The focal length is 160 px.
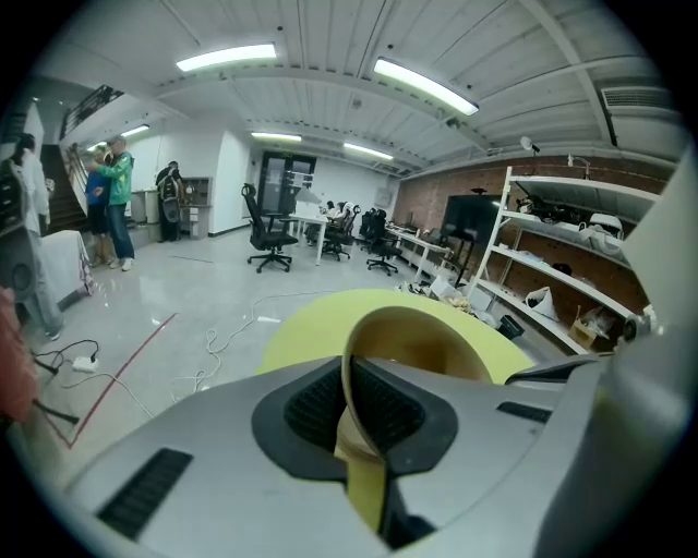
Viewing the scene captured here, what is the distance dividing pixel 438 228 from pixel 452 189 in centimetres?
99.8

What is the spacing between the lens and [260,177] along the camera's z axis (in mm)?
4998

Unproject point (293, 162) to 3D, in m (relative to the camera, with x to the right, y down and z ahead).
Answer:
(-1.825, -3.936, 4.988)

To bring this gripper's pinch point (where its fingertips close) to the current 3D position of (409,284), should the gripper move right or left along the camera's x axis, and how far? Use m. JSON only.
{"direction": "right", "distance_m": 0.940}

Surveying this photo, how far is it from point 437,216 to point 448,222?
117.6cm

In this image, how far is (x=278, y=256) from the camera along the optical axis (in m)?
2.466

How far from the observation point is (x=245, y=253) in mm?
2779

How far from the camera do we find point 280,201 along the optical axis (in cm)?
539.3

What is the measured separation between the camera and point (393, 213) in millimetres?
5988

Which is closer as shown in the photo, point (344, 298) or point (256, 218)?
point (344, 298)

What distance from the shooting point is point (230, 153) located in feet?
10.053

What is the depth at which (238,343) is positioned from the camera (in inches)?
42.00

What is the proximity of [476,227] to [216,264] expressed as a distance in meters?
4.032

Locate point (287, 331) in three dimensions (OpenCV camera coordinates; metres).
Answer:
(-0.106, 0.102, 0.281)

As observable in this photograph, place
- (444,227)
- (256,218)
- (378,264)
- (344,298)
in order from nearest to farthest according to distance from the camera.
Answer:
(344,298) → (256,218) → (444,227) → (378,264)

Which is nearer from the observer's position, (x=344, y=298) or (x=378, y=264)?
(x=344, y=298)

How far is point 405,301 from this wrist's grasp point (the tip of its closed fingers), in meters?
0.410

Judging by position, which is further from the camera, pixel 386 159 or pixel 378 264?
pixel 386 159

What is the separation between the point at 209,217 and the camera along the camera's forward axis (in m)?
3.207

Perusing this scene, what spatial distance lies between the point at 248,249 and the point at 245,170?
2.996 m

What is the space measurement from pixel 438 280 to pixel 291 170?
18.874 ft

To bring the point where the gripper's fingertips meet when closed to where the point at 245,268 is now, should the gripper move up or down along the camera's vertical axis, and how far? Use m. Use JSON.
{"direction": "up", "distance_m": 0.156}

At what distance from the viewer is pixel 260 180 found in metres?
5.033

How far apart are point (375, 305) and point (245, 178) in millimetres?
5755

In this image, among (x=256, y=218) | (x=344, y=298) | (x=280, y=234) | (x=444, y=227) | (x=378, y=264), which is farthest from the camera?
(x=378, y=264)

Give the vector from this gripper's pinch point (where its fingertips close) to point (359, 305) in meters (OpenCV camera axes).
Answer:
(0.024, 0.022, 0.297)

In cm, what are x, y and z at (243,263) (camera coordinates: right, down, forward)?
(-162.2, -19.7, 237.9)
